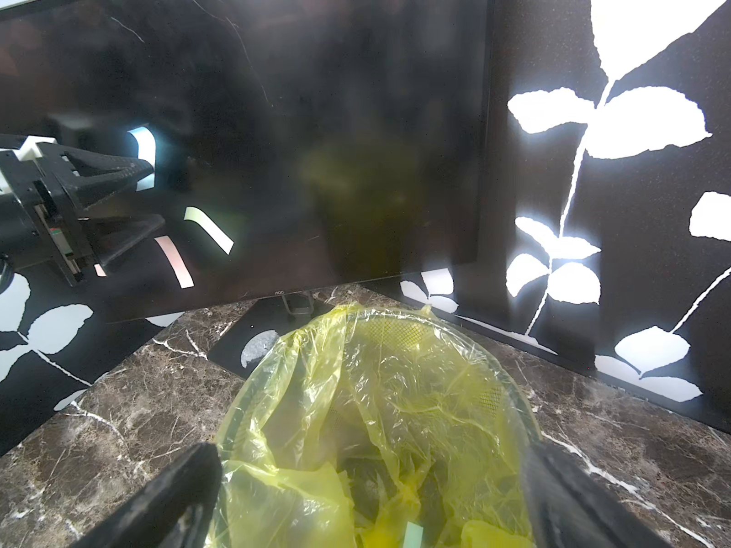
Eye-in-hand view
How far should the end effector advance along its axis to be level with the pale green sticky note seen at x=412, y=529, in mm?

139 millimetres

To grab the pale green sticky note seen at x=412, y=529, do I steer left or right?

right

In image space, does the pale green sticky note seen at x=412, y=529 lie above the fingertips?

no

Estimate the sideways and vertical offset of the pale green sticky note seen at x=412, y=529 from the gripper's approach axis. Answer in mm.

right: 52 millimetres, down: 312 millimetres

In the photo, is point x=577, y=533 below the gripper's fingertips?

yes

